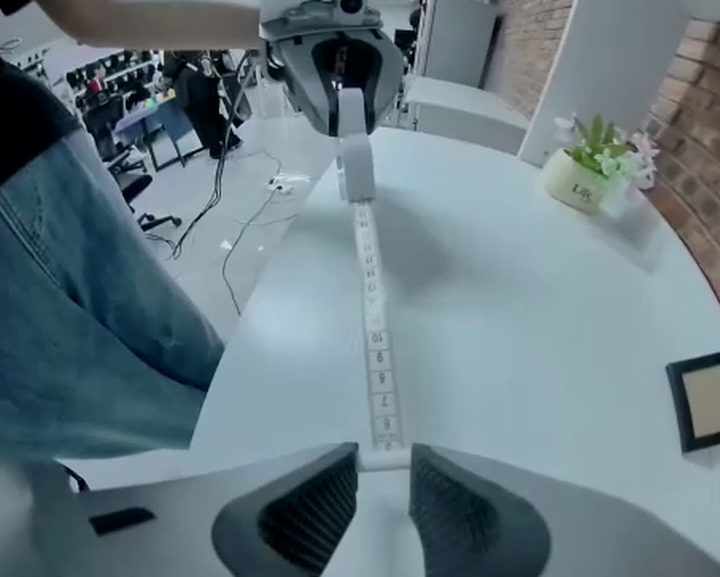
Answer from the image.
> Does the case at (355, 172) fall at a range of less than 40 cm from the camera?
yep
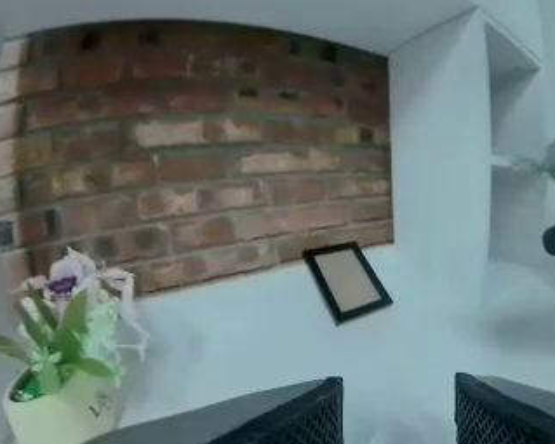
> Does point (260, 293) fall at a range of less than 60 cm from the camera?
yep
